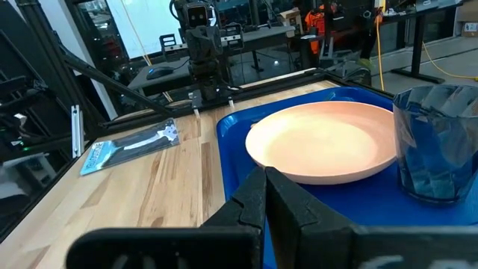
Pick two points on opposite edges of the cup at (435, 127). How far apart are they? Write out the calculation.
Real span ≈ 12.8 cm
Endpoints: (435, 86), (435, 202)
Span in pixels = 202 − 86 = 116 px
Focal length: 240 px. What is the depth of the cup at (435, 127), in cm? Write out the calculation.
Distance from the camera = focal length × real span ÷ span in pixels = 240 × 12.8 ÷ 116 = 26.5 cm
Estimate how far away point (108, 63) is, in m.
3.253
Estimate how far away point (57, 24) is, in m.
2.855
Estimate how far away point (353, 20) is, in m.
2.152
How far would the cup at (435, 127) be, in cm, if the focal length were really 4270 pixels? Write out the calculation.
Distance from the camera = focal length × real span ÷ span in pixels = 4270 × 12.8 ÷ 116 = 471.2 cm
